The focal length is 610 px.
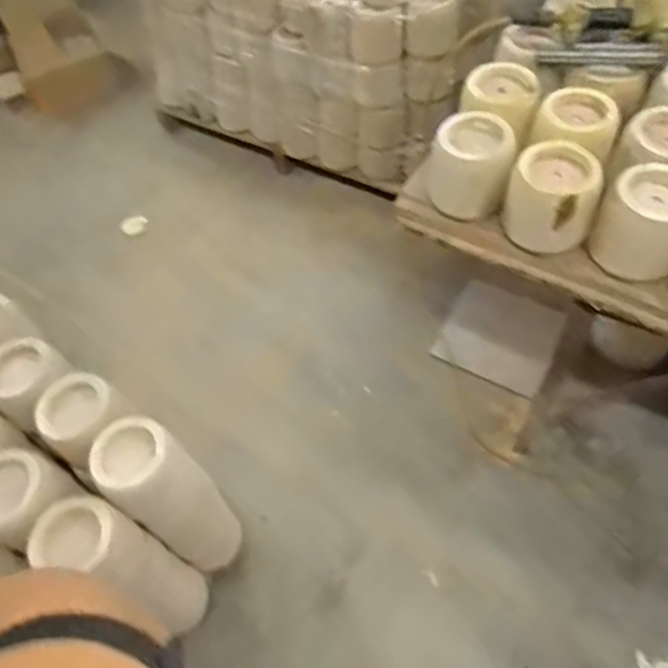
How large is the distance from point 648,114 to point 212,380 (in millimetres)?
1209

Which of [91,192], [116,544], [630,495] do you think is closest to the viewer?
[116,544]

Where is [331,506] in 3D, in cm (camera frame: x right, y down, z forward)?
(-0.5, 41.1, 144.8)

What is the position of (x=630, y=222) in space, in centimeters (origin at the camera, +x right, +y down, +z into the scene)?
(42.0, -15.8, 86.4)

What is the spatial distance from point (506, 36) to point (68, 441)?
97.8 cm

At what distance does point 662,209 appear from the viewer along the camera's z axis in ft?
2.773

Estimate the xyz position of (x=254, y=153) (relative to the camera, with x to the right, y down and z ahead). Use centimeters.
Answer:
(-25.3, -57.5, 193.8)

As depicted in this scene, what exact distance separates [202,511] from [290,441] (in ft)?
1.766

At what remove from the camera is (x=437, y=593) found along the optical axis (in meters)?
1.304

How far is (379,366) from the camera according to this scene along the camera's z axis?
1.612 metres

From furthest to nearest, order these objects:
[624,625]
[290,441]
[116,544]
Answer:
1. [290,441]
2. [624,625]
3. [116,544]

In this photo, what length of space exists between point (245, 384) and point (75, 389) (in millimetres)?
726

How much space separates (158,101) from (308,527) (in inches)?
55.48

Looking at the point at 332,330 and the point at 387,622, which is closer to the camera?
the point at 387,622

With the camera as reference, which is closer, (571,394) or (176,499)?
(176,499)

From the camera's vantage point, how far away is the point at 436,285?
1.665 metres

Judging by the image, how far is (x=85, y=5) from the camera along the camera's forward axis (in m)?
2.354

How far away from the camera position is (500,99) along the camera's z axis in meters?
0.998

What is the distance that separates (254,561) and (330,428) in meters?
0.375

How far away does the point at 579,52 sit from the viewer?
99.1 centimetres

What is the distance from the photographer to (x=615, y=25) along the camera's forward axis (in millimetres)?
1001

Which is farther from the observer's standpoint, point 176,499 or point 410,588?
point 410,588

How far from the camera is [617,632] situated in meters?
1.213
